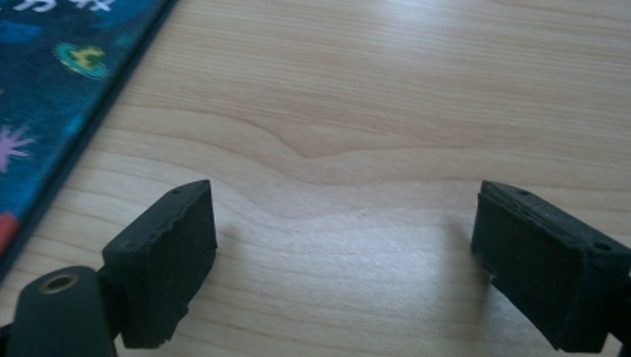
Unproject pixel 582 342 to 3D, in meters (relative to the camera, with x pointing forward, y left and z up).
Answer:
(0.061, -0.051, -0.031)

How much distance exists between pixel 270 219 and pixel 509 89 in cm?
11.1

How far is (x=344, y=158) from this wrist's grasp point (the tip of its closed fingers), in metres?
0.01

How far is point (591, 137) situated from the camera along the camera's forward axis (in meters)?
0.12

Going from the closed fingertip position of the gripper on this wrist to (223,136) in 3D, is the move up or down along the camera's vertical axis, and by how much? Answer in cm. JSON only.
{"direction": "up", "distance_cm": 2.3}

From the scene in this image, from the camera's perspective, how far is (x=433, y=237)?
0.343ft

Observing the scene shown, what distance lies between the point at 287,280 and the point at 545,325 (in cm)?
6.5

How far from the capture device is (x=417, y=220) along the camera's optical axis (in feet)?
0.35

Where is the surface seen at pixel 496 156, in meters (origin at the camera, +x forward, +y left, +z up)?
(0.118, -0.067, 0.008)

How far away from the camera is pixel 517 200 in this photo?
7.5cm

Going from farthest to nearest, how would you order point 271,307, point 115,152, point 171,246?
point 115,152, point 271,307, point 171,246

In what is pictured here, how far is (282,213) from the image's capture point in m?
0.11

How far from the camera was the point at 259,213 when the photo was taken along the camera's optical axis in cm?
10.9

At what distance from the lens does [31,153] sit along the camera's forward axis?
0.11 m

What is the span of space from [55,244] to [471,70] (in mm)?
170

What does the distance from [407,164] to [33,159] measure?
13.0cm

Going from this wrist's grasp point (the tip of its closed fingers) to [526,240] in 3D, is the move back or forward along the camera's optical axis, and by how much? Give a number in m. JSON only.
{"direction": "back", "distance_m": 0.043}

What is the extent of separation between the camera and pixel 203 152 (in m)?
0.12

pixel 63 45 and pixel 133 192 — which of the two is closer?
pixel 133 192

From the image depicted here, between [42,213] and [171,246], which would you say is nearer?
[171,246]

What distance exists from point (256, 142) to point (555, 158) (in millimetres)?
111

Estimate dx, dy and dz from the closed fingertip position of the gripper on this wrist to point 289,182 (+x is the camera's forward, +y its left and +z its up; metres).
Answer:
(0.002, 0.018, 0.005)

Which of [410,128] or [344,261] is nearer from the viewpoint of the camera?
[344,261]

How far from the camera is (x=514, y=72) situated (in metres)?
0.14

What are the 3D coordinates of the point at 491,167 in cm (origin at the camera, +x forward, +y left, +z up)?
(11.6, -6.4, 0.4)

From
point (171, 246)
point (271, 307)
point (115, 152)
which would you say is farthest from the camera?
point (115, 152)
